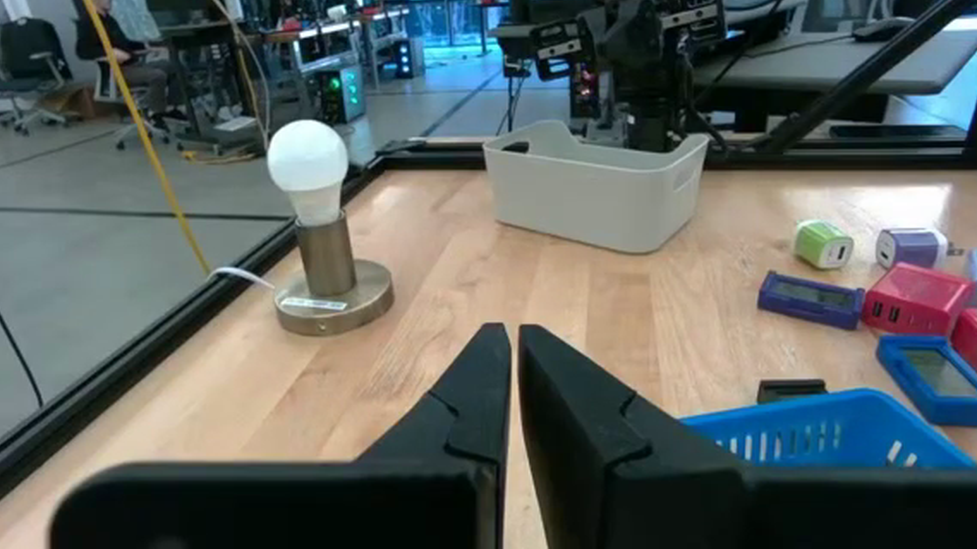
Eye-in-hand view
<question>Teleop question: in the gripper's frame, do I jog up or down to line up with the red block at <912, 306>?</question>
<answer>down</answer>
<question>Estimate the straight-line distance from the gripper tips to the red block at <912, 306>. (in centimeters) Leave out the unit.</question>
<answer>37.3</answer>
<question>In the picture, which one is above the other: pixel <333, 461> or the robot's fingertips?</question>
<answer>the robot's fingertips</answer>
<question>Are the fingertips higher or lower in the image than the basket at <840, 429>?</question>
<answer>higher</answer>
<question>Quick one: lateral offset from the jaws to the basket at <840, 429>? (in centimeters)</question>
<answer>right: 15.9</answer>
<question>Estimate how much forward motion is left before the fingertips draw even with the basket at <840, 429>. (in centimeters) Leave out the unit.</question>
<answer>10.5</answer>
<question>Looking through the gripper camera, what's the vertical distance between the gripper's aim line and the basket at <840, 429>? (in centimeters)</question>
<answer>down: 10.4</answer>
